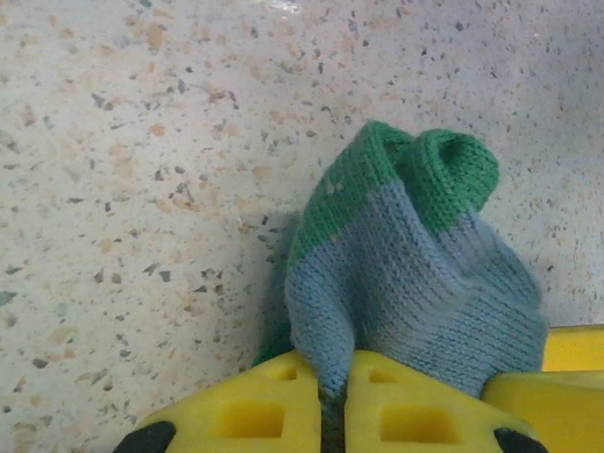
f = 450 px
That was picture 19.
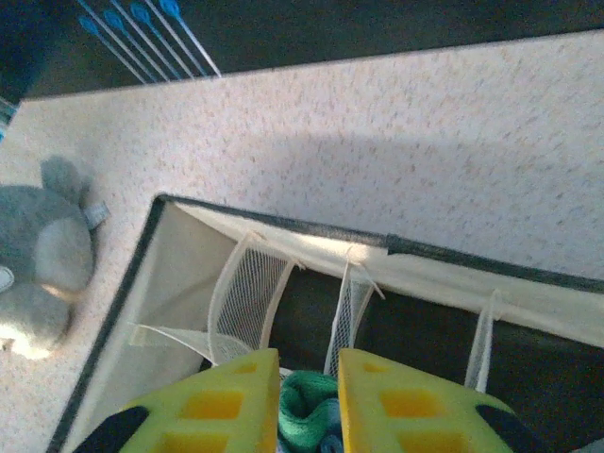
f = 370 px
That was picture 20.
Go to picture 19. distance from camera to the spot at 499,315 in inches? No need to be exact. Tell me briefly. The spot at 499,315 sits about 4 inches away.
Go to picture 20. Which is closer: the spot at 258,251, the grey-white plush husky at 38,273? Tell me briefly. The closer one is the spot at 258,251.
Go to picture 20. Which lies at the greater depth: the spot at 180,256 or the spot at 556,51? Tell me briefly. The spot at 556,51 is more distant.
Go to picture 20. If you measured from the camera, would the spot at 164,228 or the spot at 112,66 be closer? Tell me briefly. The spot at 164,228 is closest.
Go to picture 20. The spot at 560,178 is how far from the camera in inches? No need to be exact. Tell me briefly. It's 9 inches away.
